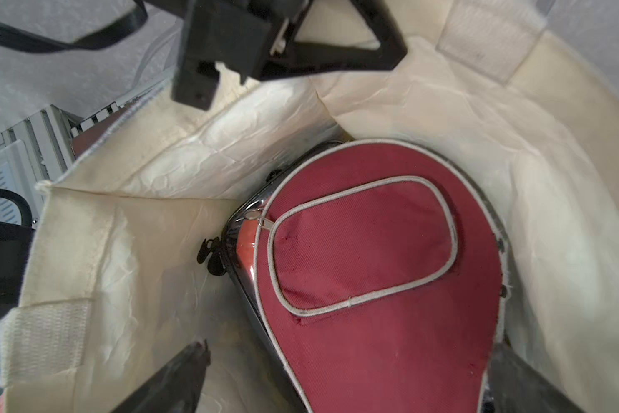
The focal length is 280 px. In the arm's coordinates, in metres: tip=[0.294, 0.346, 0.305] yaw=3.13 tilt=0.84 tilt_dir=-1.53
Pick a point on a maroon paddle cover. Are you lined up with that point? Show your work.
Maroon paddle cover: at (378, 267)
Where the gripper would land if lowered vertically: (355, 333)
Offset right in the picture ≈ 0.018 m
Offset up in the picture ≈ 0.043 m
Picture right, in the arm's axes = (cos(yaw), sin(yaw)) = (cos(3.13), sin(3.13)) = (-1.000, 0.012)
Picture up, in the arm's axes = (-sin(yaw), cos(yaw)) = (-0.012, -1.000)
Move = offset right · picture right + offset up · picture up = 0.018 · (-1.000, 0.012) + 0.043 · (-0.012, -1.000) = (-0.019, -0.043) m
Goal = tip + move = (0.294, 0.346) + (-0.019, -0.043) = (0.275, 0.303) m
Distance to move = √((-0.019)² + (-0.043)²) = 0.047 m
Lined up (within 0.02 m)? 0.047 ≥ 0.02, so no
